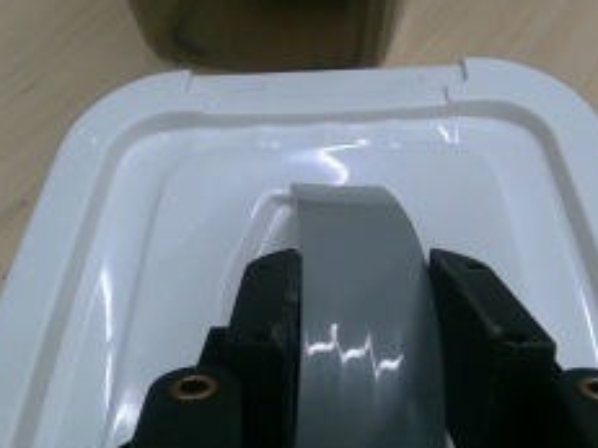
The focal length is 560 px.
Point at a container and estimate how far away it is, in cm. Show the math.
Position in the image: (242, 9)
Opposite edges: (133, 10), (394, 10)
Size in the image = 394 - 133 = 261 px
True size ~ 12.1 cm
Distance = focal length * true size / size in the image = 560 * 12.1 / 261 = 26.0 cm
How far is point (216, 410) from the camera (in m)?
0.064
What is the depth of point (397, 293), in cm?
9.3
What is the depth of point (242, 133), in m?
0.183
